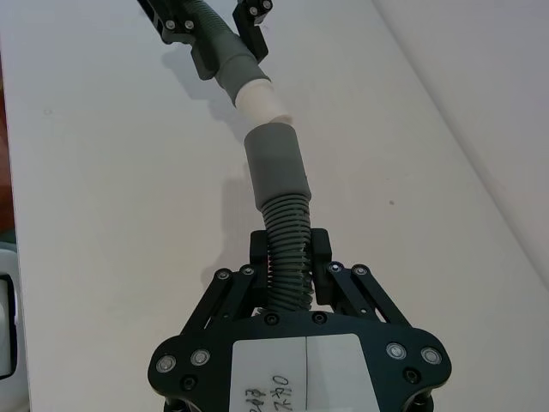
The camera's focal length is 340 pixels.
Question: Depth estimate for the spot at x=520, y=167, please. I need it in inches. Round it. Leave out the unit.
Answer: 16

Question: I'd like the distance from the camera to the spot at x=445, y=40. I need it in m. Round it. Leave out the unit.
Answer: 0.46

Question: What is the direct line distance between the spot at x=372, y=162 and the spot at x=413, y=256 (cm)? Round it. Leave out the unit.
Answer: 11

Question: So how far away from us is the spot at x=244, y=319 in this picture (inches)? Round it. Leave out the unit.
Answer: 5

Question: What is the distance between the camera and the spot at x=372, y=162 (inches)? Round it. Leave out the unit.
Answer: 15

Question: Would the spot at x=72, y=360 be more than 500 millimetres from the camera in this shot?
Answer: nope

